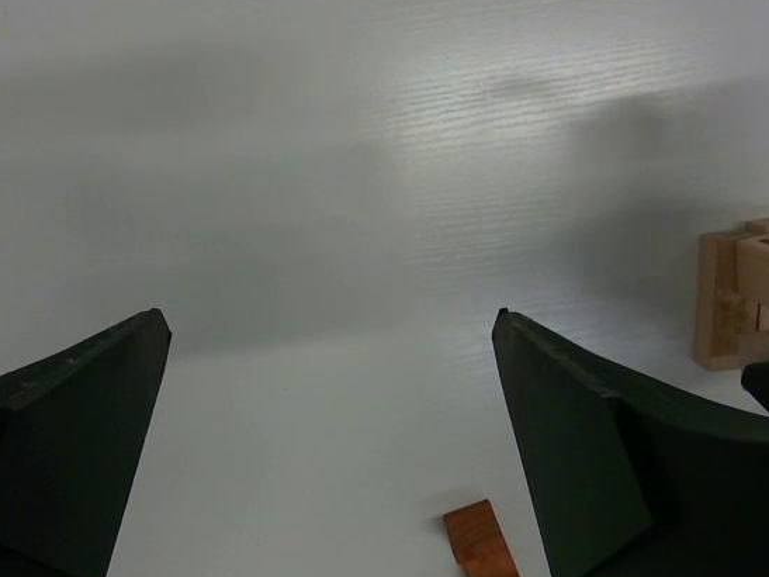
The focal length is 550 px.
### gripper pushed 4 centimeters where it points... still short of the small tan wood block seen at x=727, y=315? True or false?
true

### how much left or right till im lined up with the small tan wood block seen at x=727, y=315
20.6 centimeters to the right

